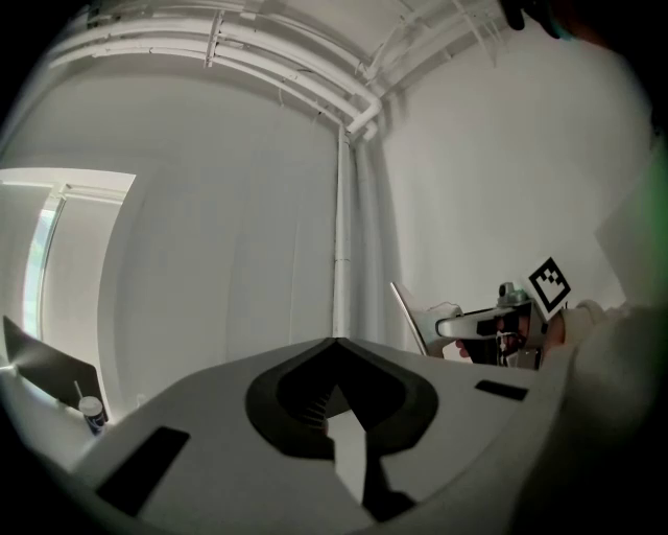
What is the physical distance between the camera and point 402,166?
1.328 m

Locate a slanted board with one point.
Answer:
[408, 320]

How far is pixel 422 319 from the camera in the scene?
0.204 metres

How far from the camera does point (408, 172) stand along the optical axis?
126.9 cm

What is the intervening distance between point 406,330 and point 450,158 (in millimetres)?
1451

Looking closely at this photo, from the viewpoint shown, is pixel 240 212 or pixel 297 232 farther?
pixel 297 232

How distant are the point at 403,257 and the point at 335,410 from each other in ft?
3.542

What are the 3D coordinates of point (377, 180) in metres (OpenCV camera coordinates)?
(0.442, -0.899, 1.513)

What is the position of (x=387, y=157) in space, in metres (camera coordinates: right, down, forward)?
(0.573, -1.184, 1.477)

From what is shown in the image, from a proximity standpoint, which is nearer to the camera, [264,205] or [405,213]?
[264,205]

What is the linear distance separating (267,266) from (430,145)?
1732mm

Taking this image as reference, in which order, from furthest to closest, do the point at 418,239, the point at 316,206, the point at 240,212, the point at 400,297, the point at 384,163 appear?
1. the point at 384,163
2. the point at 418,239
3. the point at 316,206
4. the point at 240,212
5. the point at 400,297

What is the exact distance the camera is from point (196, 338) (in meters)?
0.463

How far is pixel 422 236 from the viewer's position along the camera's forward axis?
3.570 ft

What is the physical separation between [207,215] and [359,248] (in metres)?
0.892

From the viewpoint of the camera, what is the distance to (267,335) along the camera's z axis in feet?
2.112

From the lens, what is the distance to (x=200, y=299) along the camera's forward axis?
0.507 meters

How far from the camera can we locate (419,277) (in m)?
1.046
